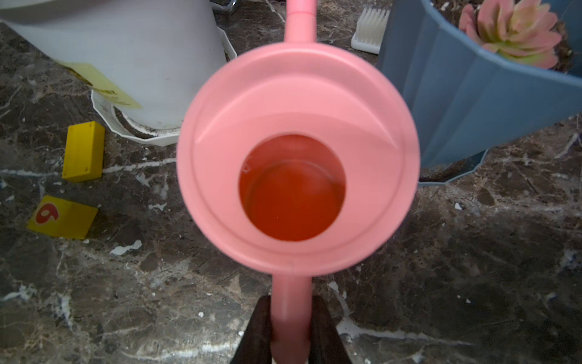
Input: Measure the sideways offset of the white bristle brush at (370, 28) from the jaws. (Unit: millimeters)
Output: Roughly 95 mm right for the white bristle brush at (370, 28).
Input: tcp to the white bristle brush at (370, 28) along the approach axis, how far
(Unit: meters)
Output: Around 0.233 m forward.
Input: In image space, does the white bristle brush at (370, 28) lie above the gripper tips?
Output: Yes.
